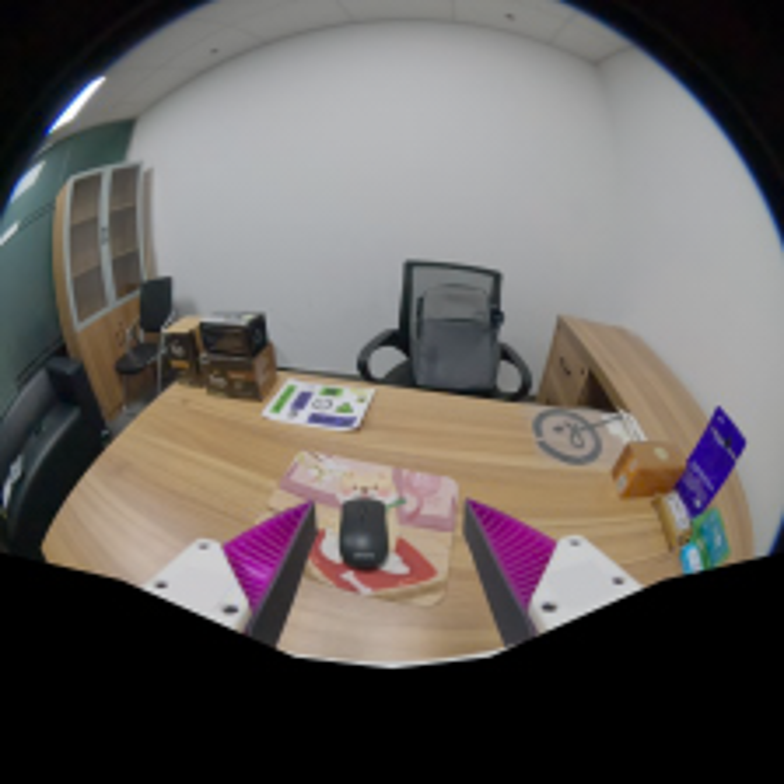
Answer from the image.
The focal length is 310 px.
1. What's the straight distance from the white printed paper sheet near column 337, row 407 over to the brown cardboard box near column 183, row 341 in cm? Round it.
Close to 38 cm.
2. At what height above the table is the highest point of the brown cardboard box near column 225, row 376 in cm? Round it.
Its top is 10 cm up.
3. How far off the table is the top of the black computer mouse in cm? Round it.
It reaches 4 cm.
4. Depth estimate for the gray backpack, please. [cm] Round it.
The camera is 113 cm from the gray backpack.
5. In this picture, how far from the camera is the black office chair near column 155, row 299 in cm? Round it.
I'd say 159 cm.
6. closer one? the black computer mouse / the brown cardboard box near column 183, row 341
Looks like the black computer mouse.
